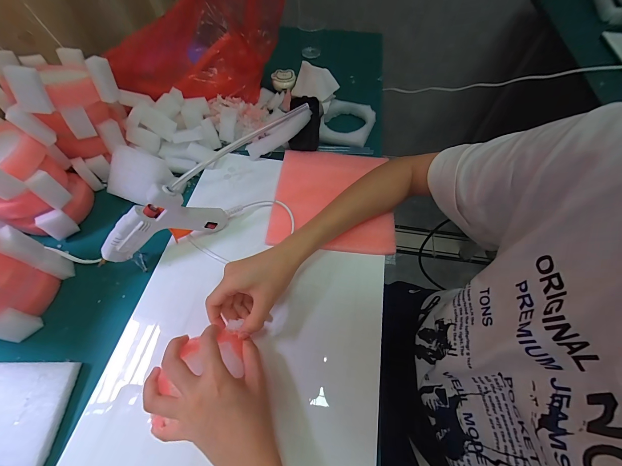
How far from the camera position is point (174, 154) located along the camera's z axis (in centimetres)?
41.9

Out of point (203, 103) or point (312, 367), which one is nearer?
point (312, 367)

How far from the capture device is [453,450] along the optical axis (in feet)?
0.974

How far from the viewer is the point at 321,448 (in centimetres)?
26.7

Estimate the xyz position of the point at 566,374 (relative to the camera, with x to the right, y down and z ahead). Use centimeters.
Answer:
(20.8, 11.5, 21.7)

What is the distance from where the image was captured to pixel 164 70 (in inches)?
17.34

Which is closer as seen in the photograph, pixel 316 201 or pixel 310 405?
pixel 310 405

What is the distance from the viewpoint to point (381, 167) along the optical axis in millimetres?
372

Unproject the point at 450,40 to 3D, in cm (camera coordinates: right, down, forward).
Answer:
(52.6, -72.4, 100.5)

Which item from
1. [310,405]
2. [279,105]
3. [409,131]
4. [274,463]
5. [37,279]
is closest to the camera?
[274,463]

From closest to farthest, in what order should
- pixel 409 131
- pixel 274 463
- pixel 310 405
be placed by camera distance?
pixel 274 463
pixel 310 405
pixel 409 131

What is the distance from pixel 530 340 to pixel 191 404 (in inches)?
11.28

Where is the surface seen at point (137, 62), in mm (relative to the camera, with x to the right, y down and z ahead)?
(-287, -281, 440)

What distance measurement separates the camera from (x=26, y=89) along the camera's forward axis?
0.290 metres

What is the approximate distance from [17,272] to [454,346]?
493mm

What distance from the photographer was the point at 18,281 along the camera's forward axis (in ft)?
0.980

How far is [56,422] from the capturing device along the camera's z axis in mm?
268

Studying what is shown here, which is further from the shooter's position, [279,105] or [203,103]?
[279,105]

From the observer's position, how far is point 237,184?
1.384 feet

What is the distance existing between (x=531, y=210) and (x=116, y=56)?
61.7 centimetres

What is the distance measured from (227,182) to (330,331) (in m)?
0.275

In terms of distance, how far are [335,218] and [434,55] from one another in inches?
42.64

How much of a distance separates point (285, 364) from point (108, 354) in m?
0.206
